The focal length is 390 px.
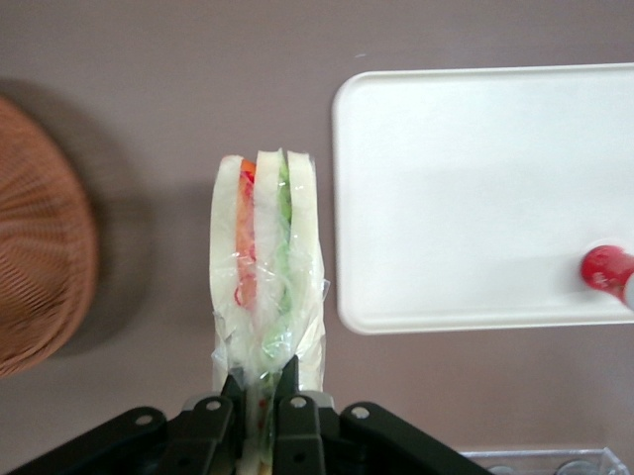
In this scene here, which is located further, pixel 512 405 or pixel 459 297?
pixel 512 405

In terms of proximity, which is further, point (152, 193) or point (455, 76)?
point (152, 193)

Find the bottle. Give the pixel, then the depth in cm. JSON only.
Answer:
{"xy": [606, 268], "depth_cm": 38.5}

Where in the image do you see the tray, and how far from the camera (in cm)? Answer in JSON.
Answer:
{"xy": [466, 188], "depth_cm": 39.1}

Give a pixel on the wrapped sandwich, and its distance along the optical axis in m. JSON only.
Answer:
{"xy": [265, 275], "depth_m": 0.154}

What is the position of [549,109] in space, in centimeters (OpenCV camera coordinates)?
(22.4, -13.0, 37.3)

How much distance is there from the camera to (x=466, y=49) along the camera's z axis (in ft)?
1.18

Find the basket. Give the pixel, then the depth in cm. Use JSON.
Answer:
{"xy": [40, 267], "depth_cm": 39.0}

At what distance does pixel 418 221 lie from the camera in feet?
1.31

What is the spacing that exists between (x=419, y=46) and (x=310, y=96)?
112 millimetres

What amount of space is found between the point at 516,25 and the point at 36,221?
1.639ft

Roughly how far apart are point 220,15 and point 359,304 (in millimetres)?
315

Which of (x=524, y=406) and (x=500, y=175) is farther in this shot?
(x=524, y=406)

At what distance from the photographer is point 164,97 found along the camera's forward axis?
1.210 feet

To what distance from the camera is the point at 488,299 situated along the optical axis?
1.383 feet

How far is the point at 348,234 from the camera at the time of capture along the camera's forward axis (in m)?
0.40

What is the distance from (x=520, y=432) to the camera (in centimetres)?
46.6

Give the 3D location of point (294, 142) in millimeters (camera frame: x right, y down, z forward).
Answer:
(-25, -100, 381)

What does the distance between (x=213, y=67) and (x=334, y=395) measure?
1.233 feet

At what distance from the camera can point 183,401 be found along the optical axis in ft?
1.48

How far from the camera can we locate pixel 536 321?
42.7cm
